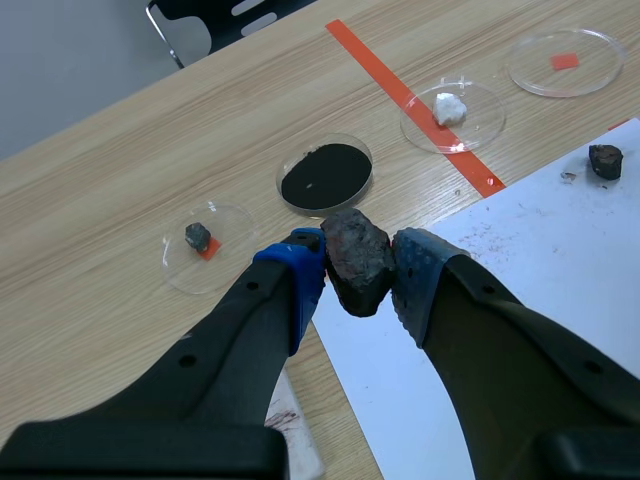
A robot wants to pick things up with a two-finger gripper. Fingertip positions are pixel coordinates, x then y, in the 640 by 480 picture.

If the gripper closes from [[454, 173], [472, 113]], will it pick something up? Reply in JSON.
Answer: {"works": false, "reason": "slips"}

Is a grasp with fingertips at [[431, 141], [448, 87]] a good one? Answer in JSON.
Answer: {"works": true}

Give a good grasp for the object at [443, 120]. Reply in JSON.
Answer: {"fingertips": [[421, 114], [478, 110]]}

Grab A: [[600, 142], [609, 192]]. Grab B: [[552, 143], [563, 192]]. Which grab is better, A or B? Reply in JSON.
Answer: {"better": "A", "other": "misses"}

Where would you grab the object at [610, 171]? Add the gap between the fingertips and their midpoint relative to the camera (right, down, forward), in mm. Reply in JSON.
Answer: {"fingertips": [[567, 157], [635, 177]], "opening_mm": 45, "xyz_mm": [203, -59, 285]}

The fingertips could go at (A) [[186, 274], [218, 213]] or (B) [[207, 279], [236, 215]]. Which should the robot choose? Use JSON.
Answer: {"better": "A", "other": "misses"}

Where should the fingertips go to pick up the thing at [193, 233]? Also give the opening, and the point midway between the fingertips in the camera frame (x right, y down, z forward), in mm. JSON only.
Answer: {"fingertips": [[183, 245], [221, 240]], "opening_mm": 36, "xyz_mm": [-104, -4, 339]}

